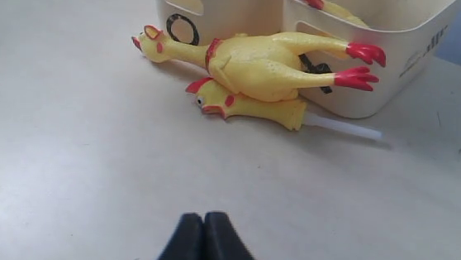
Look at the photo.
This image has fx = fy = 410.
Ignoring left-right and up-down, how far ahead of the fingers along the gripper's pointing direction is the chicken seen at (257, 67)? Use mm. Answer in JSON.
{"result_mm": 381}
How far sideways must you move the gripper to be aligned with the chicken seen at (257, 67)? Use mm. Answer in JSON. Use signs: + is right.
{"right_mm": 69}
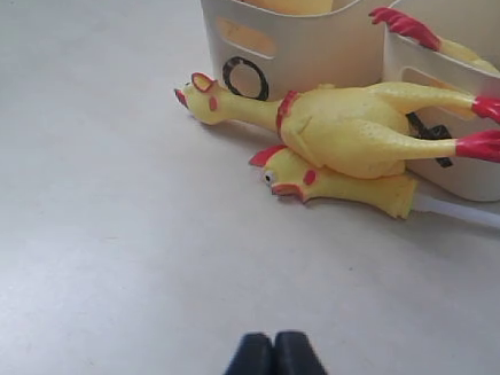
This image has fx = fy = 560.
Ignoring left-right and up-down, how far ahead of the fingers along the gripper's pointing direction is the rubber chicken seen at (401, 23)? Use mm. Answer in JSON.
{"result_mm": 393}
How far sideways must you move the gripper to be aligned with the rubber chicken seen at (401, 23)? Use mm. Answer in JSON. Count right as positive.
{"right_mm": 111}
